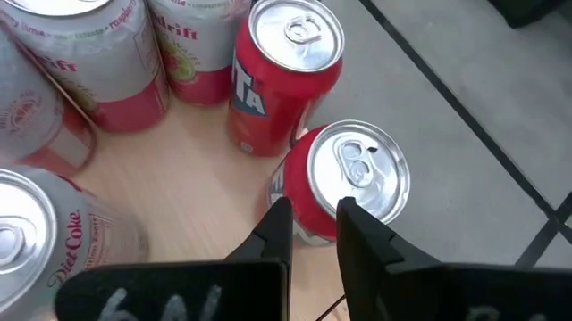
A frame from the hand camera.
| greater camera distance (the spot at (437, 20), the spot at (459, 201)) | The spot at (437, 20). |
| range offset the spot at (386, 18) behind the spot at (96, 131) | 1.40 metres. |
| sensor-to-spot at (305, 37) distance | 0.15 metres. |
| depth order the spot at (466, 227) vs the spot at (391, 31) - farther | The spot at (391, 31). |
| the spot at (459, 201) distance from the spot at (437, 20) | 1.12 metres. |
